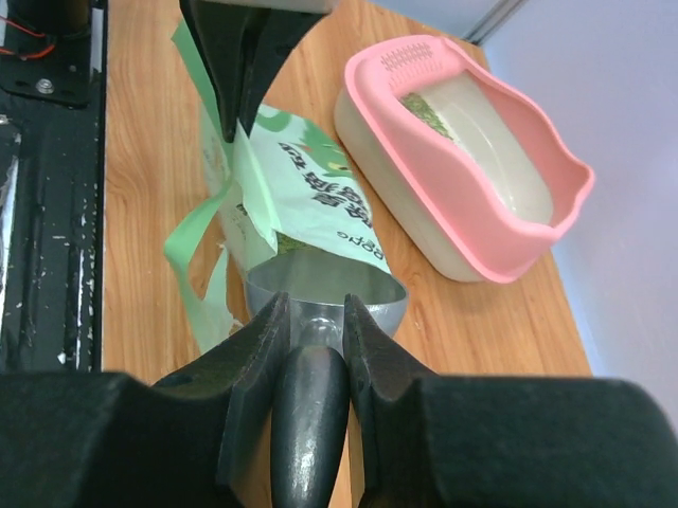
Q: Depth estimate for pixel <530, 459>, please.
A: 3.0 cm
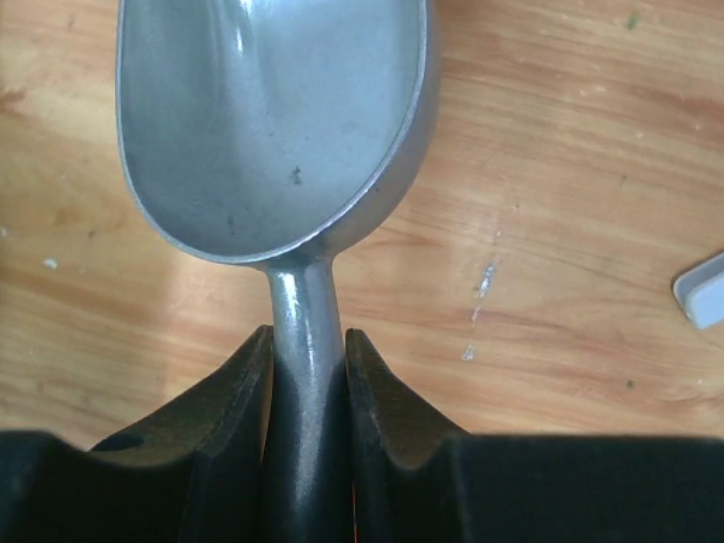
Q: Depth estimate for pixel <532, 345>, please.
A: 22.3 cm
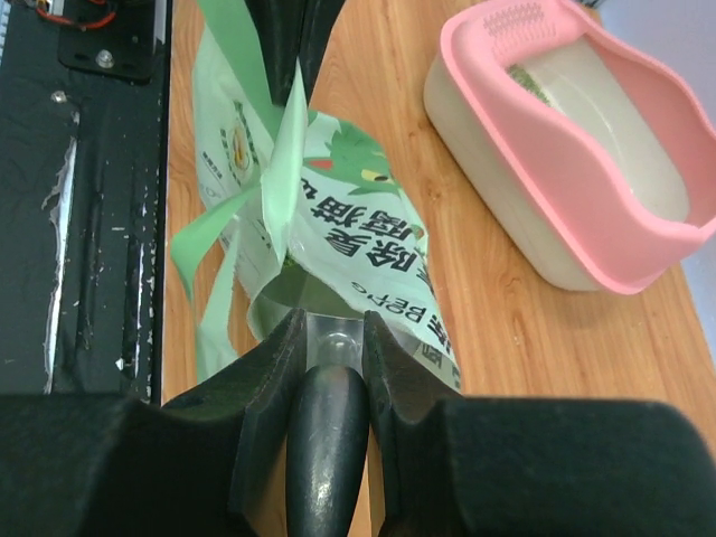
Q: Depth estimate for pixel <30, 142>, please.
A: 32.9 cm
